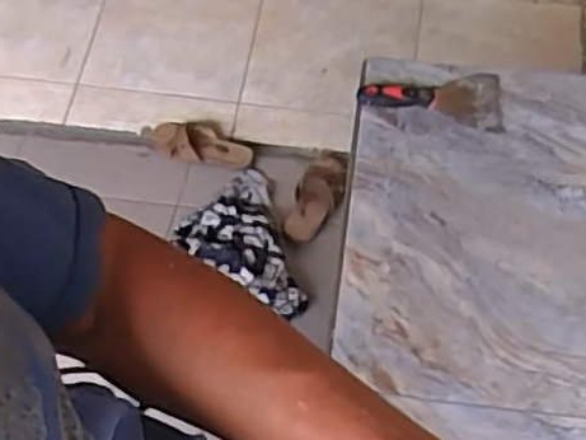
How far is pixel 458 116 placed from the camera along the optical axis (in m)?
1.149

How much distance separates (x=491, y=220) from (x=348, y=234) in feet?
0.601

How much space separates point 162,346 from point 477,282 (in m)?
0.697

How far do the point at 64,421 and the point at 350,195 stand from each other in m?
0.903

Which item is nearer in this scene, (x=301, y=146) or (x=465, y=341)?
(x=465, y=341)

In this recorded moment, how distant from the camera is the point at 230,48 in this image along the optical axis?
204.5 centimetres

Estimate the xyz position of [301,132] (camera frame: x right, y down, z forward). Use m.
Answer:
(0.021, -0.201, 1.899)

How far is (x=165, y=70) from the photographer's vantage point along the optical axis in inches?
80.33

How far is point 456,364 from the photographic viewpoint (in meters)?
0.980

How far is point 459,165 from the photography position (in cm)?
111.0

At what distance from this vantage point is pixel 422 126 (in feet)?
3.759

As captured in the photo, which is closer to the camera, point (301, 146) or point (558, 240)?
point (558, 240)

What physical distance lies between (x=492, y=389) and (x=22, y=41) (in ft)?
4.849

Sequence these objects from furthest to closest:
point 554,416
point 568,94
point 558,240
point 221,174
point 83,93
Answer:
1. point 83,93
2. point 221,174
3. point 568,94
4. point 558,240
5. point 554,416

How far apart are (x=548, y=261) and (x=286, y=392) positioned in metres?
0.716

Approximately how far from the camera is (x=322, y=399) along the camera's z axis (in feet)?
1.280

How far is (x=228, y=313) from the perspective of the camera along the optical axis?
40.5cm

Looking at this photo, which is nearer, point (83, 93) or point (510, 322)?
point (510, 322)

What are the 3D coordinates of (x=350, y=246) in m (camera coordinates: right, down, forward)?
(0.074, 0.034, 1.064)

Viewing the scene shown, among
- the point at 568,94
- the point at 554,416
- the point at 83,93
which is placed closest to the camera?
the point at 554,416

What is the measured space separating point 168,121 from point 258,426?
154.4cm

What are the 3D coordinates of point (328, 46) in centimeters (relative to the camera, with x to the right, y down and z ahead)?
(8.6, -41.7, 198.2)

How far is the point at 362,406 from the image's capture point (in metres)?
0.390
